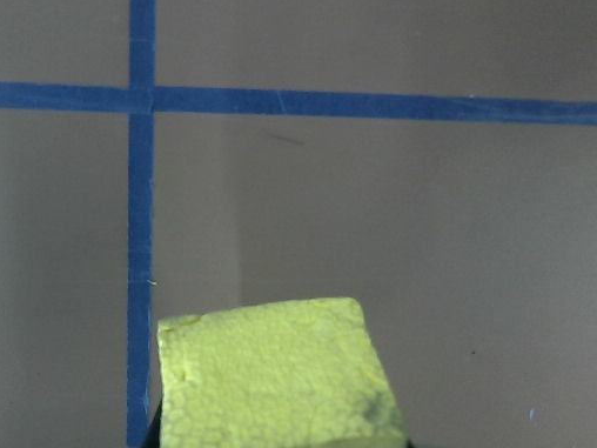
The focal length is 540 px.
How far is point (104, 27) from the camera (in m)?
0.209
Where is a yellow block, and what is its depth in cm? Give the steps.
Position in the image: (282, 415)
Endpoints: (163, 405), (394, 400)
Size in pixels = √((394 - 163)² + (405 - 400)²) = 231 px
True size ≈ 5.8 cm
Depth = focal length × true size / size in pixels = 540 × 5.8 / 231 = 13.6 cm
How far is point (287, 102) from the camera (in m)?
0.220
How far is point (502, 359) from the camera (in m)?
0.252
